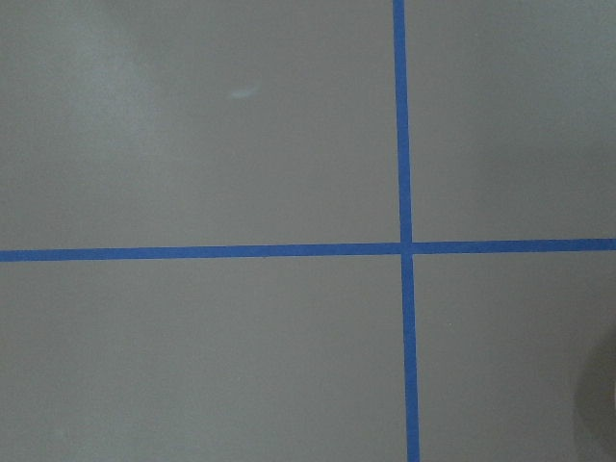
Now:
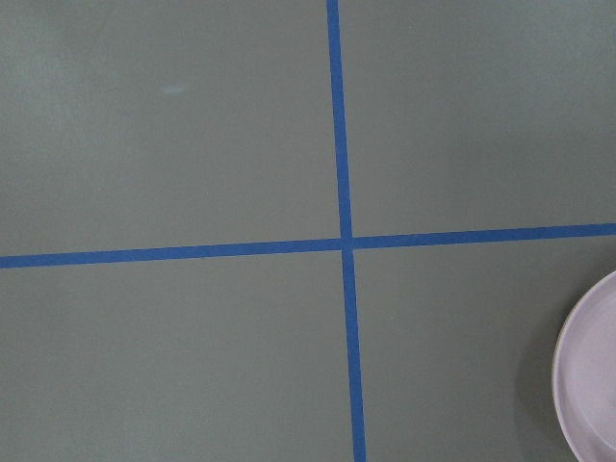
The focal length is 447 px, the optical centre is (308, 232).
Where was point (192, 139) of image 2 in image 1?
[258, 141]
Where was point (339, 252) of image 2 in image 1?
[398, 256]
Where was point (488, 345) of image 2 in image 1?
[548, 356]
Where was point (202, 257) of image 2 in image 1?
[264, 256]
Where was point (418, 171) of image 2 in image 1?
[481, 178]
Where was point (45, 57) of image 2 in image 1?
[121, 60]
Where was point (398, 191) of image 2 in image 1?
[460, 197]
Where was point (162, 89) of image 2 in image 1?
[230, 93]
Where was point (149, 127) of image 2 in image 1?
[217, 129]
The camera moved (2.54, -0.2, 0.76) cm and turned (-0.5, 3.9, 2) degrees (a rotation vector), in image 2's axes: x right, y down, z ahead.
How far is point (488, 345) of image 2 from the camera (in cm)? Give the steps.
In image 1: (548, 356)
Lens distortion: small
Corrected for the turn = (548, 356) rotated by (0.5, -3.9, -2) degrees = (514, 340)
Shift in x = 514 − 488 = 26 px
Pixels from centre = 514 − 308 = 206 px
Depth = (focal length × move right − pixels from centre × move ahead) ÷ shift = (447 × 2.54 − 206 × 0.76) ÷ 26 = (1135.38 − 156.56) ÷ 26 = 978.82 ÷ 26 = 37.6 cm
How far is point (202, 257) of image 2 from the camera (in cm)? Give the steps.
In image 1: (264, 256)
Lens distortion: small
Corrected for the turn = (264, 256) rotated by (0.5, -3.9, -2) degrees = (234, 254)
Shift in x = 234 − 202 = 32 px
Pixels from centre = 234 − 308 = -74 px
Depth = (focal length × move right − pixels from centre × move ahead) ÷ shift = (447 × 2.54 − (-74) × 0.76) ÷ 32 = (1135.38 − (-56.24)) ÷ 32 = 1191.62 ÷ 32 = 37.2 cm
